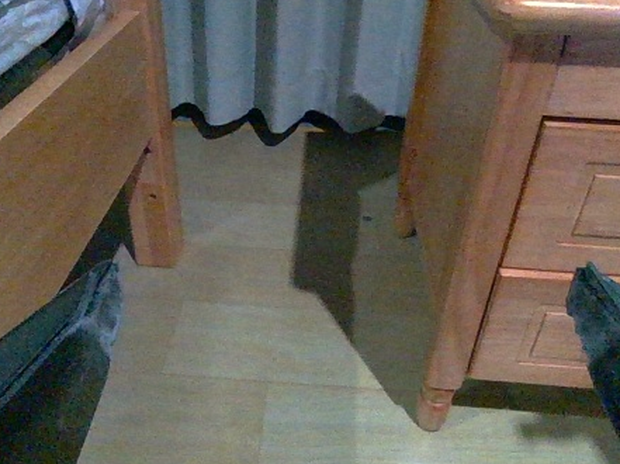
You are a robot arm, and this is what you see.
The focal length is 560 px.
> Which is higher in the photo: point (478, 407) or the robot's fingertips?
The robot's fingertips are higher in the photo.
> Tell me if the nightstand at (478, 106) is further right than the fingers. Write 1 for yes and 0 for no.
1
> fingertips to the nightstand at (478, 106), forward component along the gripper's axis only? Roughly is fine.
About 34 cm along the axis.
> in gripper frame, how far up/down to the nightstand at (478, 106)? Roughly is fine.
You'd move 11 cm down.
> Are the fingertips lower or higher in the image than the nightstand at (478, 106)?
The fingertips are lower in the image.
